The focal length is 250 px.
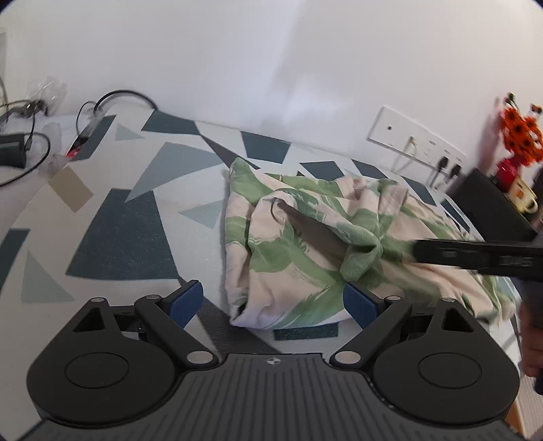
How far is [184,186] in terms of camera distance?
0.30 metres

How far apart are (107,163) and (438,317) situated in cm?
37.6

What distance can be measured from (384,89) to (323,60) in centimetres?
16.0

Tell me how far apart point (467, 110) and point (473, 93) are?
0.201 feet

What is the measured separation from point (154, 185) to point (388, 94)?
517 millimetres

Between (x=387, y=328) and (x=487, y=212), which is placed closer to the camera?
(x=387, y=328)

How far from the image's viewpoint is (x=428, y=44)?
15.73 inches

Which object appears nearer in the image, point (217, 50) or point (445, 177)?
point (217, 50)

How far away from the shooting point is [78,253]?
0.18 meters

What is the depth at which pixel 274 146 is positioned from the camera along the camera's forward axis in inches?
18.53

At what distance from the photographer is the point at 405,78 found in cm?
46.0

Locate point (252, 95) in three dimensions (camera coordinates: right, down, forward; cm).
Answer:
(-3.9, -25.0, 44.7)

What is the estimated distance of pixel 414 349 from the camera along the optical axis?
0.191 feet

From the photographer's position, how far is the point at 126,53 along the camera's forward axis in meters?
0.33

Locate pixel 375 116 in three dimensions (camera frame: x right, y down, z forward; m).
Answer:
(0.237, -0.251, 0.517)

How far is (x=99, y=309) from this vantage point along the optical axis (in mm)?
79

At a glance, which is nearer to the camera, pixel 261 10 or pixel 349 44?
pixel 261 10

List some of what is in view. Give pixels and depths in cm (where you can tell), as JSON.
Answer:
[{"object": "patterned sheet", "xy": [122, 231], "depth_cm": 22.3}, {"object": "shirt", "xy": [316, 244]}, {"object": "wall socket strip", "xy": [417, 139], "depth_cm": 57.0}, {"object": "dark cabinet", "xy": [489, 207], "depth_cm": 56.7}, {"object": "mug", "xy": [523, 200]}]
